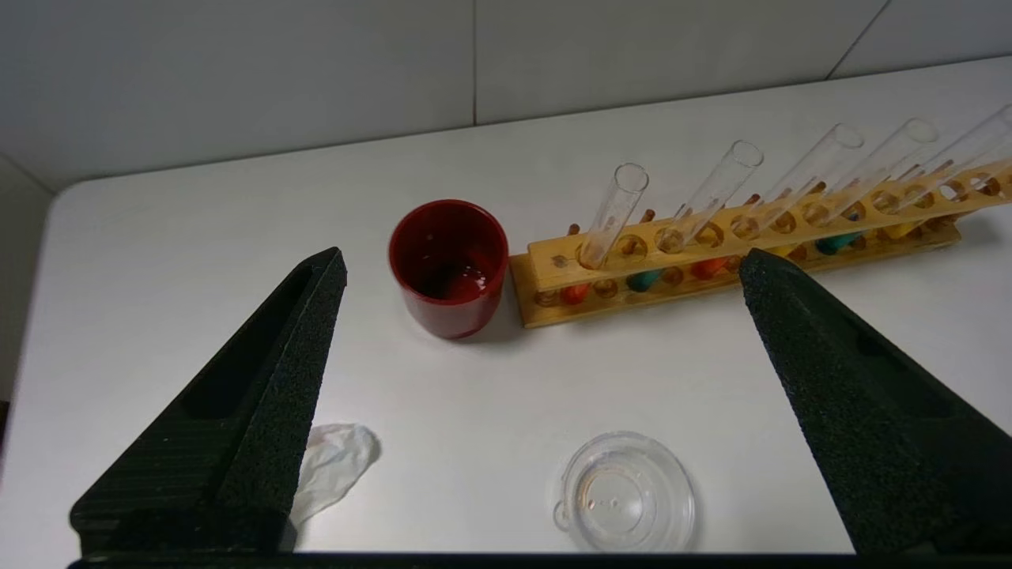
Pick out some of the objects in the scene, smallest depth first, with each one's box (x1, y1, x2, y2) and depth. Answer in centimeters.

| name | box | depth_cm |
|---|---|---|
| glass test tube | [626, 140, 764, 292] | 27.8 |
| crumpled white tissue | [289, 424, 378, 526] | 37.0 |
| clear plastic lid | [554, 431, 696, 552] | 37.4 |
| red cup | [389, 199, 508, 339] | 43.3 |
| wooden test tube rack | [510, 164, 1012, 328] | 46.6 |

